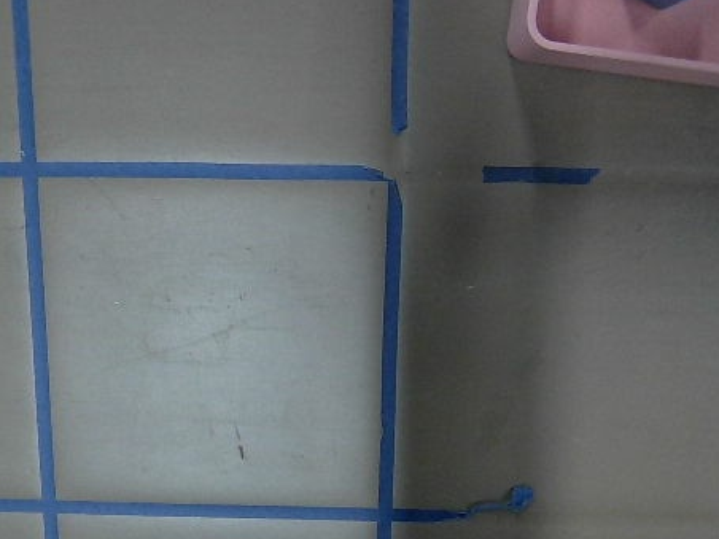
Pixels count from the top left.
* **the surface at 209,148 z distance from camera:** 0.478m
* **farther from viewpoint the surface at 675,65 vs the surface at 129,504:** The surface at 129,504
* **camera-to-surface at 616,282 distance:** 0.493m
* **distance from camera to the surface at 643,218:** 0.487m
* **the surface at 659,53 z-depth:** 0.469m
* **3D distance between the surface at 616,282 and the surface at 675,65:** 0.148m
